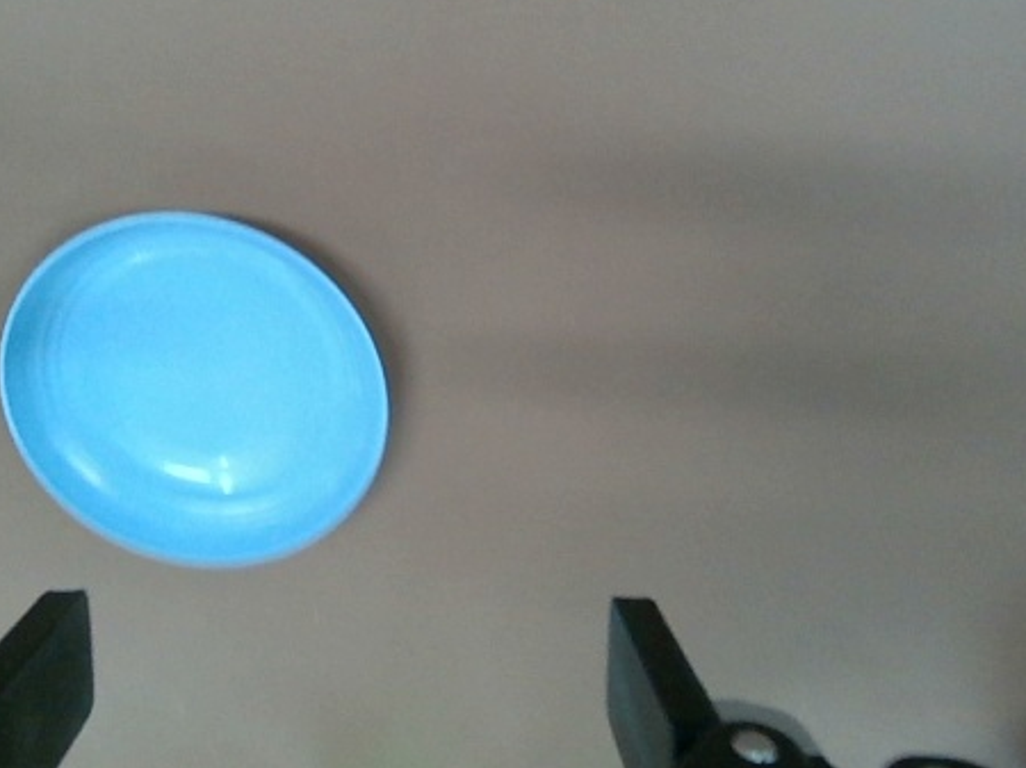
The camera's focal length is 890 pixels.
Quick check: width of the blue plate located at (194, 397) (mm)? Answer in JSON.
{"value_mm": 198}
